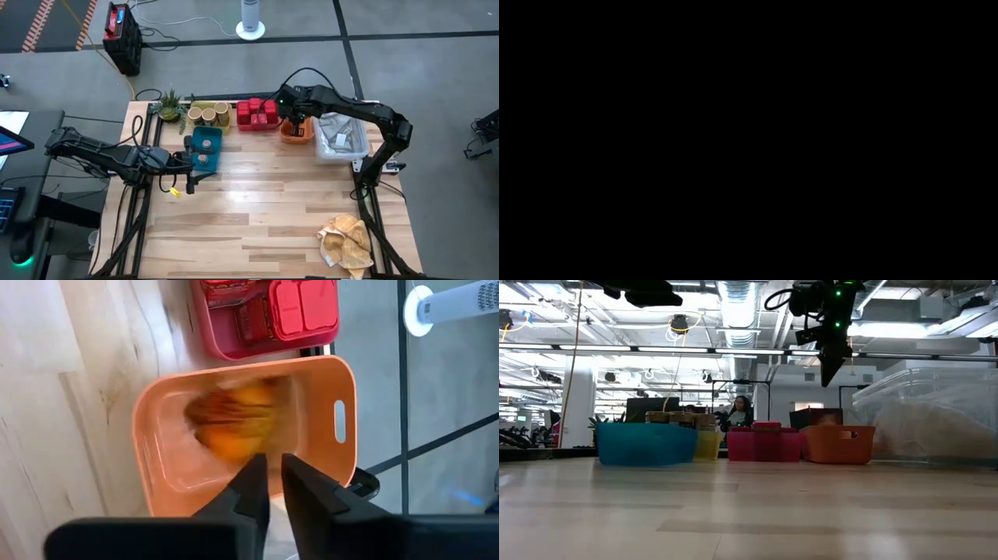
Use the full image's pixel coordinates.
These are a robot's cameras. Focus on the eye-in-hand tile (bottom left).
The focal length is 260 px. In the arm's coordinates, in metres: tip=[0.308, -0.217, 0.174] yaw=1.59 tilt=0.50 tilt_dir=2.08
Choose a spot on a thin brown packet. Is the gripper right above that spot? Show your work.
Thin brown packet: pixel (235, 424)
Going straight down, the gripper lands at: (192, 420)
Offset right in the image ≈ 0.040 m
Offset up in the image ≈ -0.005 m
Image right, in the arm's axes = (cos(yaw), sin(yaw)) = (cos(1.59), sin(1.59)) = (-0.019, 1.000)
Image up, in the arm's axes = (-sin(yaw), cos(yaw)) = (-1.000, -0.019)
Move = offset right * image right + offset up * image up = 0.040 * (-0.019, 1.000) + (-0.005) * (-1.000, -0.019) = (0.004, 0.040) m
Target = tip + move = (0.308, -0.217) + (0.004, 0.040) = (0.312, -0.177) m
Length of the move = sqrt(0.004^2 + 0.040^2) = 0.040 m
Lined up (within 0.02 m)? 0.040 >= 0.02, so no
